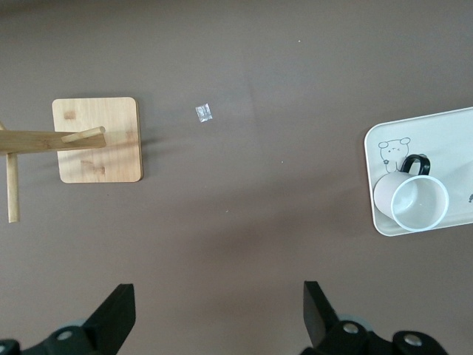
1. Tell me the width of the small rabbit drawing in the real world. Roughly is fine.
About 2in.
